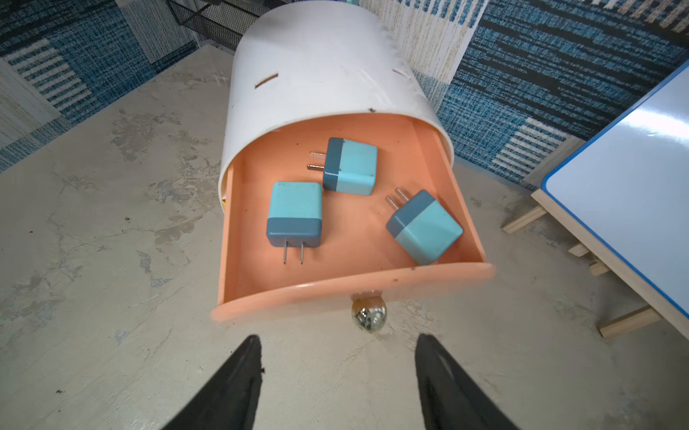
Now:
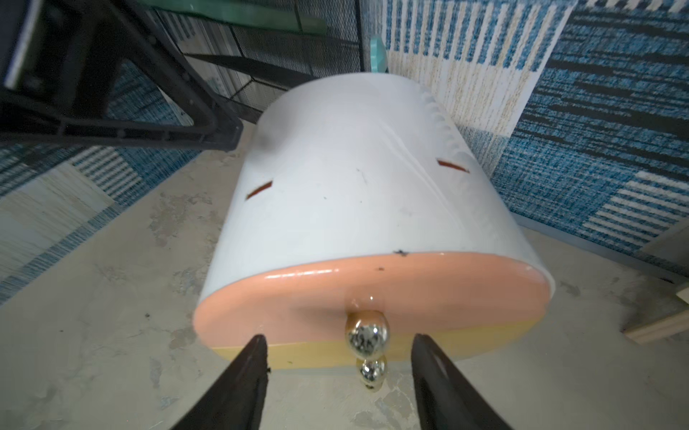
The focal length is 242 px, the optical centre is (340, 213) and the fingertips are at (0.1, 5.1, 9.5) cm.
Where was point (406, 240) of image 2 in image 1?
[374, 101]
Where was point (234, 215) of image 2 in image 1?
[243, 100]
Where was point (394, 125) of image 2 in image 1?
[367, 40]
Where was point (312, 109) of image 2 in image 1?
[304, 22]
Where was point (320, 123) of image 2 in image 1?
[313, 30]
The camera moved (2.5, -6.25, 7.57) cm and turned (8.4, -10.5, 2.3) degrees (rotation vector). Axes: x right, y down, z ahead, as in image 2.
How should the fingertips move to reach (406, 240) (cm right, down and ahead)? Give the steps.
Same point in image 1: (374, 101)
Lens distortion: small, but non-square pixels can throw off triangulation
Estimated depth ≈ 10.2 cm
Right of the camera = (x − centre x) × depth ÷ focal length = (406 − 340) × 10.2 ÷ 242 = 2.8 cm
Down from the camera = (y − centre y) × depth ÷ focal length = (240 − 213) × 10.2 ÷ 242 = 1.1 cm
Offset = (right, down, depth) − fingertips = (2.8, 1.1, 10.2) − (0.1, 5.1, 9.5) = (2.7, -4.0, 0.7) cm
Between the fingers? no
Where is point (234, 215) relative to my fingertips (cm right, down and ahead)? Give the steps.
Same point in image 1: (243, 100)
Lens distortion: small, but non-square pixels can throw off triangulation
Estimated depth ≈ 14.9 cm
Right of the camera = (x − centre x) × depth ÷ focal length = (234 − 340) × 14.9 ÷ 242 = -6.5 cm
Down from the camera = (y − centre y) × depth ÷ focal length = (215 − 213) × 14.9 ÷ 242 = 0.1 cm
Offset = (right, down, depth) − fingertips = (-6.5, 0.1, 14.9) − (0.1, 5.1, 9.5) = (-6.6, -5.0, 5.4) cm
Between the fingers? no
